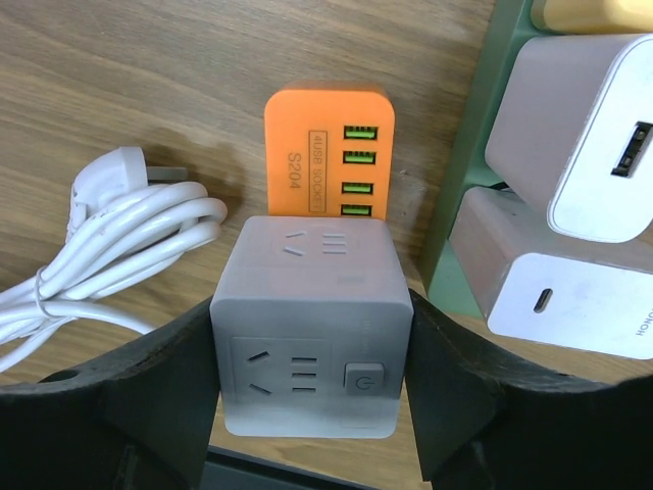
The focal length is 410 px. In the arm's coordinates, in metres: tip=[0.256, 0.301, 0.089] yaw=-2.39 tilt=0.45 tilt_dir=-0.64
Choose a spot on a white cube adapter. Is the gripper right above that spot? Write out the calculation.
White cube adapter: pixel (545, 286)
Where the gripper would land: (314, 300)
Gap right in the image: about 0.066 m
Gap up in the image: about 0.024 m
Image right, in the arm's axes = (cos(yaw), sin(yaw)) = (cos(-2.39), sin(-2.39)) = (-0.731, -0.683)
Image up, in the arm's axes = (-sin(yaw), cos(yaw)) = (0.683, -0.731)
Move = gap right * image right + gap up * image up = 0.066 * (-0.731, -0.683) + 0.024 * (0.683, -0.731) = (-0.032, -0.063) m
New position = tip + move = (0.256, 0.301) + (-0.032, -0.063) = (0.224, 0.238) m
Distance to move = sqrt((-0.032)^2 + (-0.063)^2) = 0.071 m
Lined up (within 0.02 m)? 0.071 >= 0.02, so no
